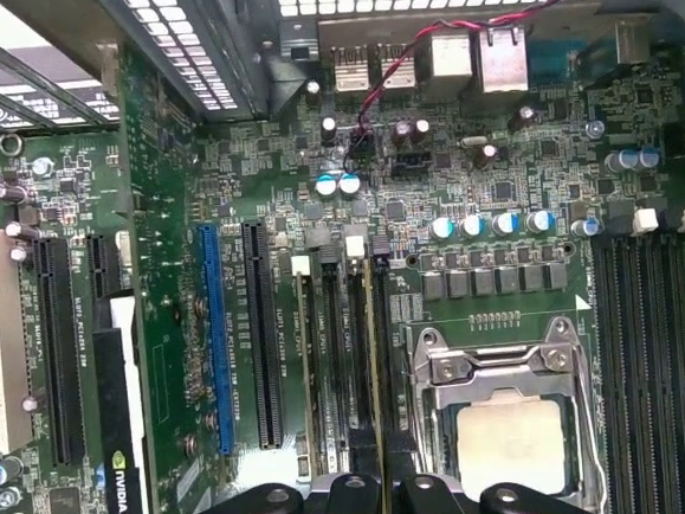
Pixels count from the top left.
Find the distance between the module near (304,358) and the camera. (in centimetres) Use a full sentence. In this image, the depth of the module near (304,358) is roughly 18.5 cm.
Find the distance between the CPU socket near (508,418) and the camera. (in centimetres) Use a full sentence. In this image, the depth of the CPU socket near (508,418) is roughly 18.6 cm.
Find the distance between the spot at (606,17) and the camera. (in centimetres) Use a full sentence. In this image, the depth of the spot at (606,17) is roughly 16.9 cm.
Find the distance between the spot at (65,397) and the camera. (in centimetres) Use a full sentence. In this image, the depth of the spot at (65,397) is roughly 18.6 cm.
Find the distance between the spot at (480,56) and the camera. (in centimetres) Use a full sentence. In this image, the depth of the spot at (480,56) is roughly 16.8 cm.
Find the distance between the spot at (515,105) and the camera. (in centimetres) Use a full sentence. In this image, the depth of the spot at (515,105) is roughly 18.8 cm.
